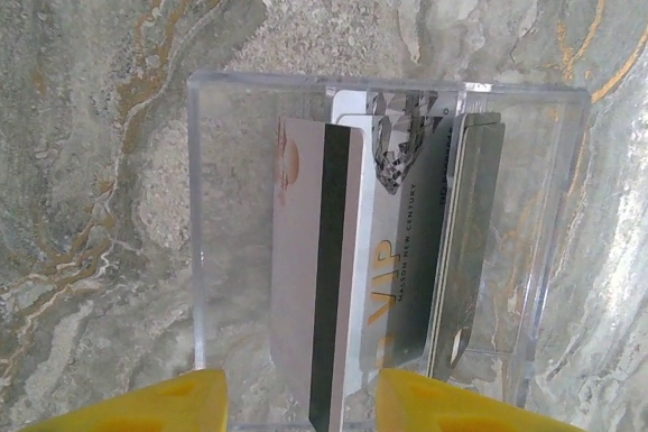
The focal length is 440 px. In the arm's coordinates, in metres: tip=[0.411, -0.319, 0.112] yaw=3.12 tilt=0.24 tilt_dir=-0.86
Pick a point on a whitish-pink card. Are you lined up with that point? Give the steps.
Whitish-pink card: pixel (295, 284)
Spot straight below the gripper: (318, 325)
Offset right in the image ~ -0.010 m
Offset up in the image ~ 0.003 m
Image right, in the arm's axes = (cos(yaw), sin(yaw)) = (cos(3.12), sin(3.12)) = (-1.000, 0.022)
Image up, in the arm's axes = (-sin(yaw), cos(yaw)) = (-0.022, -1.000)
Move = offset right * image right + offset up * image up = -0.010 * (-1.000, 0.022) + 0.003 * (-0.022, -1.000) = (0.010, -0.003) m
Goal = tip + move = (0.411, -0.319) + (0.010, -0.003) = (0.421, -0.322) m
Length of the move = sqrt(0.010**2 + (-0.003)**2) = 0.010 m
Lined up (within 0.02 m)? 0.010 < 0.02, so yes
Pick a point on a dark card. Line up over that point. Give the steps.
Dark card: pixel (471, 239)
Spot straight below the gripper: (318, 325)
Offset right in the image ~ 0.043 m
Offset up in the image ~ 0.020 m
Image right, in the arm's axes = (cos(yaw), sin(yaw)) = (cos(3.12), sin(3.12)) = (-1.000, 0.022)
Image up, in the arm's axes = (-sin(yaw), cos(yaw)) = (-0.022, -1.000)
Move = offset right * image right + offset up * image up = 0.043 * (-1.000, 0.022) + 0.020 * (-0.022, -1.000) = (-0.043, -0.019) m
Goal = tip + move = (0.411, -0.319) + (-0.043, -0.019) = (0.368, -0.338) m
Length of the move = sqrt((-0.043)**2 + (-0.019)**2) = 0.047 m
Already lined up (within 0.02 m)? 0.047 >= 0.02, so no
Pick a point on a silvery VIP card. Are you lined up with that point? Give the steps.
Silvery VIP card: pixel (392, 295)
Spot straight below the gripper: (318, 325)
Offset right in the image ~ 0.021 m
Offset up in the image ~ 0.000 m
Image right, in the arm's axes = (cos(yaw), sin(yaw)) = (cos(3.12), sin(3.12)) = (-1.000, 0.022)
Image up, in the arm's axes = (-sin(yaw), cos(yaw)) = (-0.022, -1.000)
Move = offset right * image right + offset up * image up = 0.021 * (-1.000, 0.022) + 0.000 * (-0.022, -1.000) = (-0.021, 0.000) m
Goal = tip + move = (0.411, -0.319) + (-0.021, 0.000) = (0.390, -0.319) m
Length of the move = sqrt((-0.021)**2 + 0.000**2) = 0.021 m
Lined up (within 0.02 m)? 0.021 >= 0.02, so no
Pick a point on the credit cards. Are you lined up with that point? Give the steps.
Credit cards: pixel (379, 329)
Spot straight below the gripper: (318, 325)
Offset right in the image ~ 0.017 m
Offset up in the image ~ -0.010 m
Image right, in the arm's axes = (cos(yaw), sin(yaw)) = (cos(3.12), sin(3.12)) = (-1.000, 0.022)
Image up, in the arm's axes = (-sin(yaw), cos(yaw)) = (-0.022, -1.000)
Move = offset right * image right + offset up * image up = 0.017 * (-1.000, 0.022) + (-0.010) * (-0.022, -1.000) = (-0.017, 0.010) m
Goal = tip + move = (0.411, -0.319) + (-0.017, 0.010) = (0.394, -0.309) m
Length of the move = sqrt((-0.017)**2 + 0.010**2) = 0.01972 m
Lined up (within 0.02 m)? 0.01972 < 0.02, so yes
